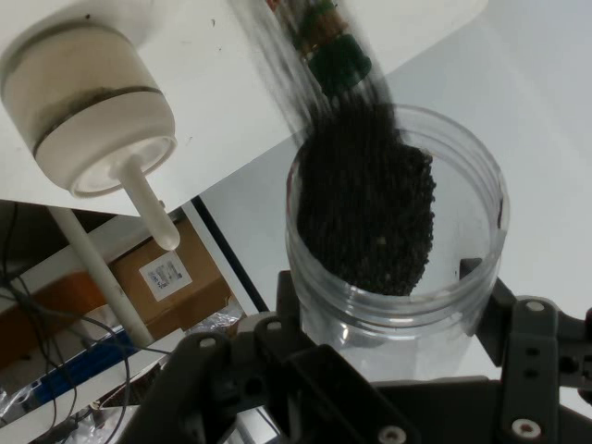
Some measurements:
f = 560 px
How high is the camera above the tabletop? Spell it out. nineteen centimetres
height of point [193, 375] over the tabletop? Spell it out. nineteen centimetres
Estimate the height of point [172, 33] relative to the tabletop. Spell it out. zero centimetres
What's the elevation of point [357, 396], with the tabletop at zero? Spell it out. twenty-one centimetres
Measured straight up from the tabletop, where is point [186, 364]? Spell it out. nineteen centimetres
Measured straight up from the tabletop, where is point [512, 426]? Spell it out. twenty-three centimetres
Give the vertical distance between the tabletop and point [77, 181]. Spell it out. eight centimetres
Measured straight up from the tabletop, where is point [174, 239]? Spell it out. thirteen centimetres
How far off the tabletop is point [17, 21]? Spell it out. zero centimetres
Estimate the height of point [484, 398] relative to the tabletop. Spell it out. twenty-three centimetres
